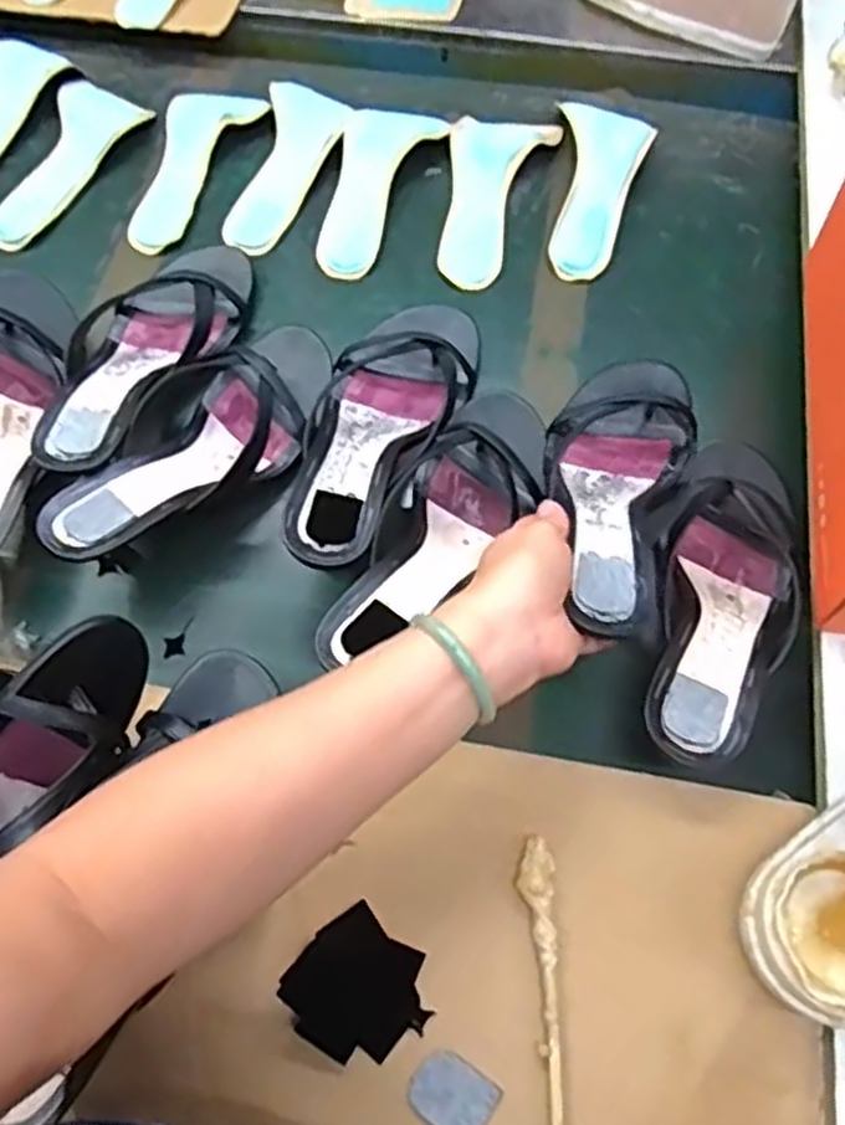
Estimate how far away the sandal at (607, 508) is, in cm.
53.7
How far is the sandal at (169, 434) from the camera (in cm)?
57.2
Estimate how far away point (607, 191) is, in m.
0.68
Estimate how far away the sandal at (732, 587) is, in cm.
51.9
